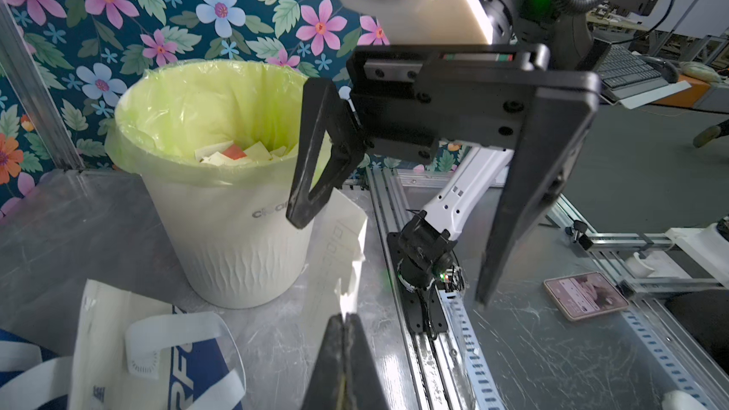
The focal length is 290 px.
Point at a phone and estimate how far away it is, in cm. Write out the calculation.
Pixel: (586, 296)
Edges: (582, 273), (590, 317)
Span in pixels = sqrt((590 - 582)^2 + (317 - 273)^2) = 45 px
Actual span: about 9.5 cm
Distance = focal length * actual span / span in pixels = 290 * 9.5 / 45 = 61.2 cm
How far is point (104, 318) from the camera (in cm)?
22.0
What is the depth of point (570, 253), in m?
0.696
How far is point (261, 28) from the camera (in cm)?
56.8
